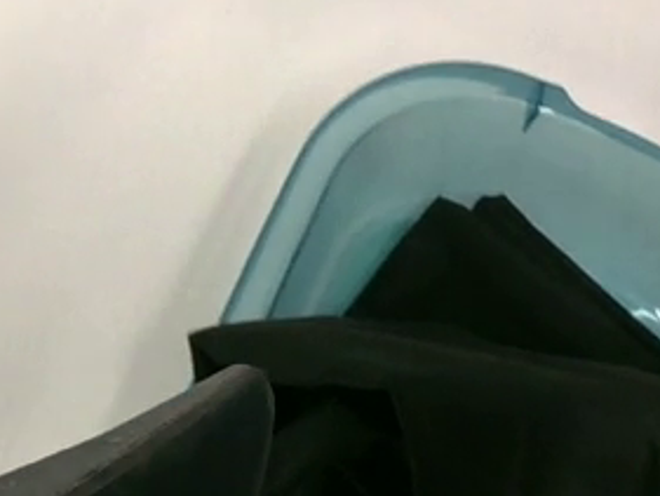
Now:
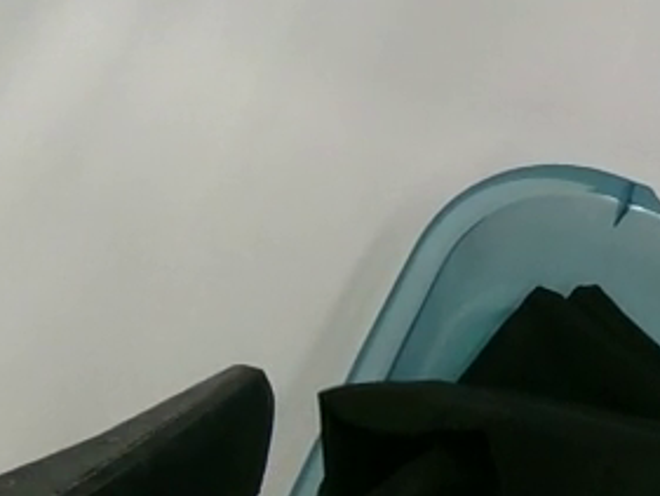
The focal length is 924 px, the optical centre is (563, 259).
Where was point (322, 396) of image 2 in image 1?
[195, 338]
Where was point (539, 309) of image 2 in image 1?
[440, 223]
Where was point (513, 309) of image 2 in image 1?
[411, 222]
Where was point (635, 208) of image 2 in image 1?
[546, 110]
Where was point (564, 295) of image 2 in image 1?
[468, 206]
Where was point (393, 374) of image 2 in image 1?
[279, 306]
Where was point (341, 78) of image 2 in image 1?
out of view
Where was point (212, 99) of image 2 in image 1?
out of view
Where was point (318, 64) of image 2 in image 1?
out of view
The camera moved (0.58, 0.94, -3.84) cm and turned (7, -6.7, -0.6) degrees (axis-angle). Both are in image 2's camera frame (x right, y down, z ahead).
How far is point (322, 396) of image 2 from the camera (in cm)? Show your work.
In image 1: (195, 338)
Lens distortion: small
With the camera's turn undone = (195, 338) rotated by (-7, 6.7, 0.6) degrees = (309, 445)
Shift in y = 445 - 396 = 49 px
Pixels from centre = 445 - 259 = 186 px
Depth = (focal length * move down - pixels from centre * move ahead) / shift = (924 * 0.94 - 186 * (-3.84)) / 49 = (868.56 - (-714.24)) / 49 = 1582.8 / 49 = 32.3 cm
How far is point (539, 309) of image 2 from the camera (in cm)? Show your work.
In image 1: (440, 223)
Lens distortion: small
With the camera's turn undone = (440, 223) rotated by (-7, 6.7, 0.6) degrees = (549, 335)
Shift in y = 335 - 309 = 26 px
Pixels from centre = 335 - 259 = 76 px
Depth = (focal length * move down - pixels from centre * move ahead) / shift = (924 * 0.94 - 76 * (-3.84)) / 26 = (868.56 - (-291.84)) / 26 = 1160.4 / 26 = 44.6 cm
